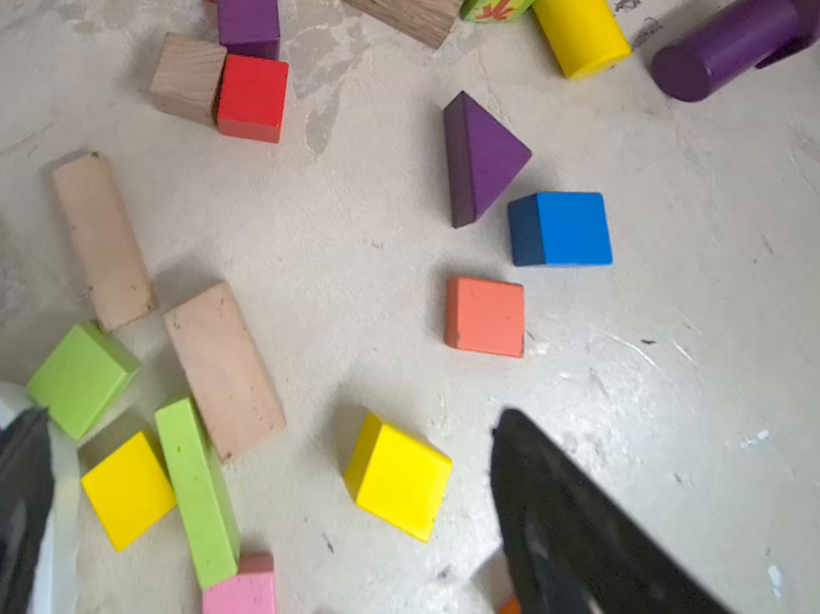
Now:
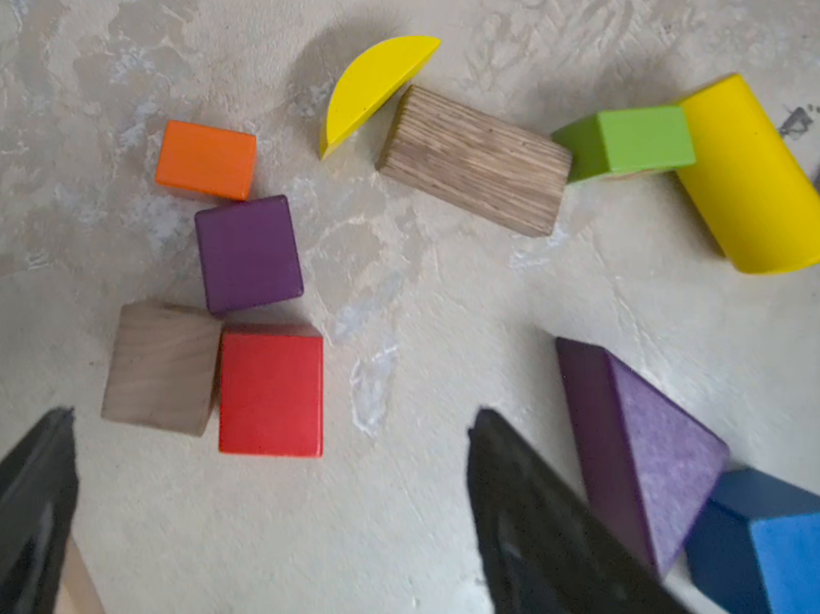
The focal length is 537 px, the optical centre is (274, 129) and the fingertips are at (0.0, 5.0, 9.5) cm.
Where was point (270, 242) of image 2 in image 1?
[262, 9]
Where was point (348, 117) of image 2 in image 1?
out of view
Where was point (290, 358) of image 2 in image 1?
[267, 74]
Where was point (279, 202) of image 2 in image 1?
out of view
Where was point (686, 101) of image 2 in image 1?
out of view
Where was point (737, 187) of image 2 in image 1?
[567, 16]
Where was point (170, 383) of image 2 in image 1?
[192, 76]
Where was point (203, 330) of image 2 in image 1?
[215, 50]
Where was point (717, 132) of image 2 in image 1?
out of view
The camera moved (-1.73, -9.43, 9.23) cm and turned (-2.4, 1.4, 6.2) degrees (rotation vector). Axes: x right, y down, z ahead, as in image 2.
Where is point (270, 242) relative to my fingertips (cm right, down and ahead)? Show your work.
In image 1: (262, 9)
Lens distortion: small
Corrected for the turn = (262, 9) rotated by (2.4, -1.4, -6.2) degrees = (234, -12)
Shift in y = -12 - 242 = -254 px
Pixels from centre = -12 - 129 = -141 px
Depth = (focal length * move down - pixels from centre * move ahead) / shift = (537 * (-9.43) - (-141) * 9.23) / (-254) = (-5063.91 - (-1301.43)) / (-254) = -3762.48 / (-254) = 14.8 cm
Right of the camera ≈ -0.1 cm
Down from the camera ≈ 2.9 cm
From the fingertips = (right, down, depth) - fingertips = (-0.1, 2.9, 14.8) - (0.0, 5.0, 9.5) = (-0.1, -2.1, 5.3) cm
Would the fingertips close on that exact spot? no
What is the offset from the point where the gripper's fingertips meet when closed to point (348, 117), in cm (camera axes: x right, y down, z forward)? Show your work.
In image 1: out of view, so can't triangulate
Depth by eye ≈ 17.2 cm
Right of the camera = (x - centre x) * depth / focal length = (348 - 274) * 17.2 / 537 = 2.4 cm
Down from the camera = (y - centre y) * depth / focal length = (117 - 129) * 17.2 / 537 = -0.4 cm
From the fingertips = (right, down, depth) - fingertips = (2.4, -0.4, 17.2) - (0.0, 5.0, 9.5) = (2.4, -5.4, 7.7) cm
Would the fingertips close on that exact spot? no
